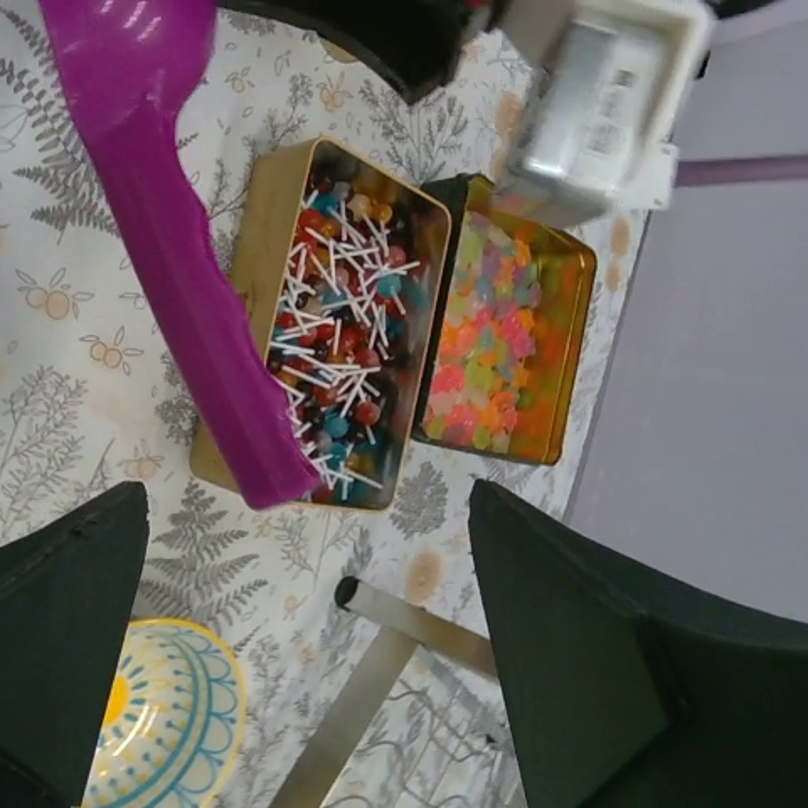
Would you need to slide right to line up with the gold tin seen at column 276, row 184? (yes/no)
No
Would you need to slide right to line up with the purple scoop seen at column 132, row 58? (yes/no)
No
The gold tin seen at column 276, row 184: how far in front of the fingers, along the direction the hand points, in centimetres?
23.2 centimetres
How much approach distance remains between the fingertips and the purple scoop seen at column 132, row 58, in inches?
3.7 inches
